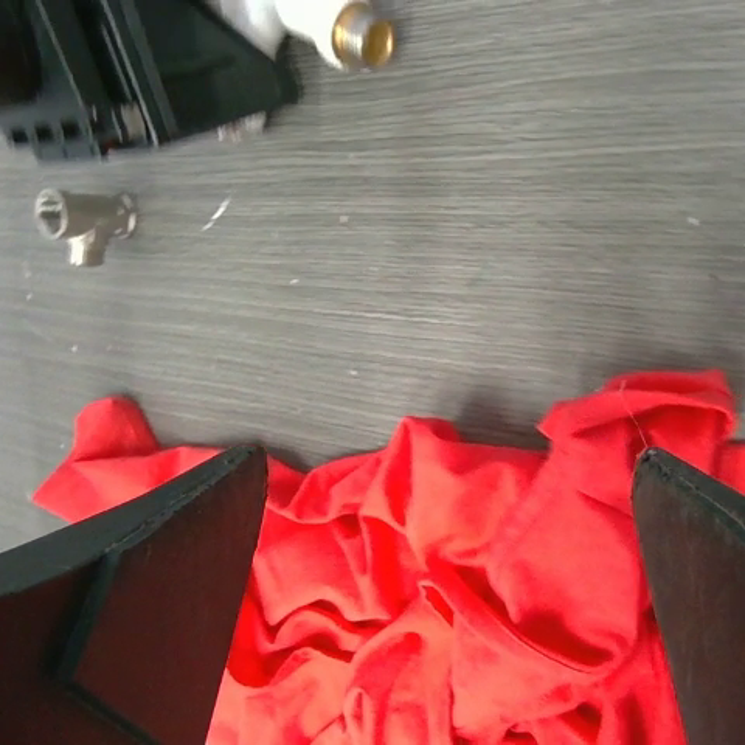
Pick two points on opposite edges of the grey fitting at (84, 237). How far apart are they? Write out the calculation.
Real size ≈ 3.9 cm
Endpoints: (83, 266), (86, 195)
Size in pixels = √((86 − 83)² + (266 − 195)²) = 71 px
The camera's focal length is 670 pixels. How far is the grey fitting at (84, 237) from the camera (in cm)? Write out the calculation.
Depth = focal length × real size ÷ size in pixels = 670 × 3.9 ÷ 71 = 36.8 cm
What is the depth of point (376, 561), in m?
0.28
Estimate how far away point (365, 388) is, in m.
0.31
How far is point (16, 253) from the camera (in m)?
0.44
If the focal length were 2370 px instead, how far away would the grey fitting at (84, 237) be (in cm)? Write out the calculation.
Depth = focal length × real size ÷ size in pixels = 2370 × 3.9 ÷ 71 = 130.2 cm
